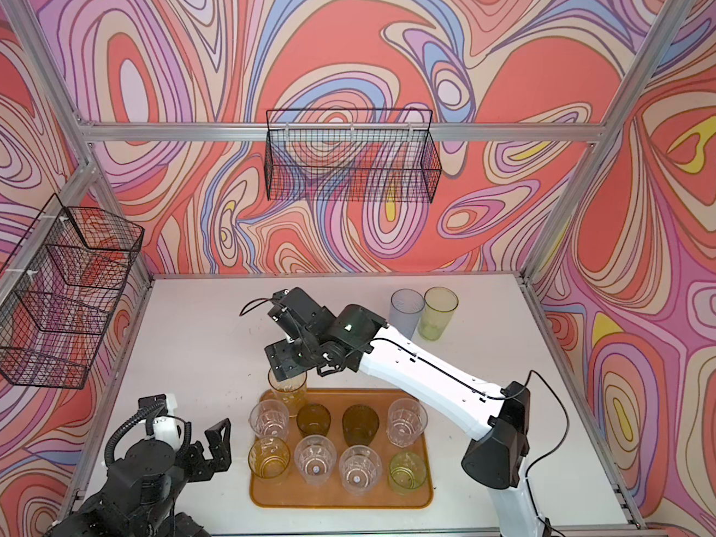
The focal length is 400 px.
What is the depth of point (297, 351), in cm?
66.2
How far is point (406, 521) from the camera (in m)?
0.801
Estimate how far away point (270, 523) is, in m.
0.807
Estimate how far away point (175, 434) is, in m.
0.578
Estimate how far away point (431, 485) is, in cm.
83.3
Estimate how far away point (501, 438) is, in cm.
46.1
